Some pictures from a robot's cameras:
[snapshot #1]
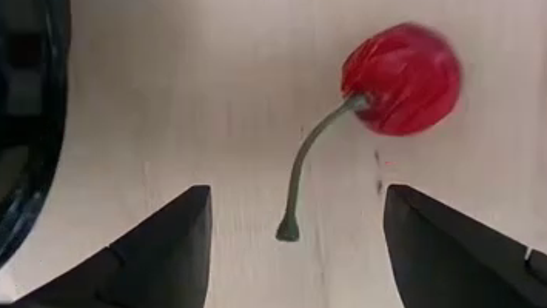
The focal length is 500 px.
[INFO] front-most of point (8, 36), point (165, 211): Point (8, 36)
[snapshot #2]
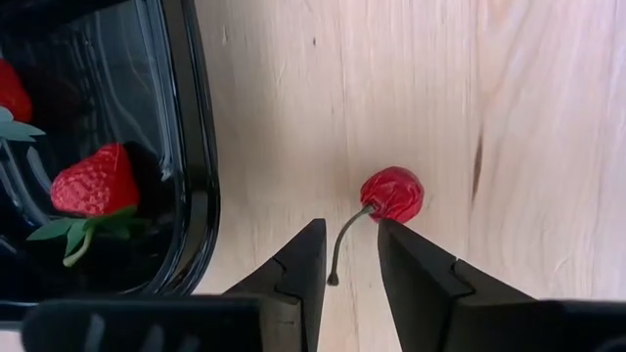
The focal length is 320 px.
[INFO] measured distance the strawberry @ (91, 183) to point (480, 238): 6.2 in
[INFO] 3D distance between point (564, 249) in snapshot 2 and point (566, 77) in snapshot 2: 2.6 in
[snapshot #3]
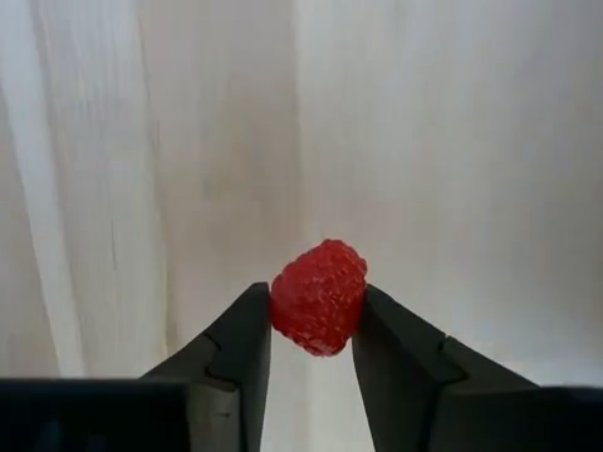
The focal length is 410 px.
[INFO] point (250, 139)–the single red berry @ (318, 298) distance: 2.2 in
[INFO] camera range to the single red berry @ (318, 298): 3.3 in
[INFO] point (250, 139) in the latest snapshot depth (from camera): 4.6 in
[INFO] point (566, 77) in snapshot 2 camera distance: 4.5 in
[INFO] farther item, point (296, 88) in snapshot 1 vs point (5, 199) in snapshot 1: Point (296, 88) in snapshot 1
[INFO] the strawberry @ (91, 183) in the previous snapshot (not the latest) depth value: 5.0 in
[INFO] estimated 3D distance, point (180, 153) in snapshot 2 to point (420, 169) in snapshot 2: 3.5 in
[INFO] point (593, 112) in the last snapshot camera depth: 4.9 in
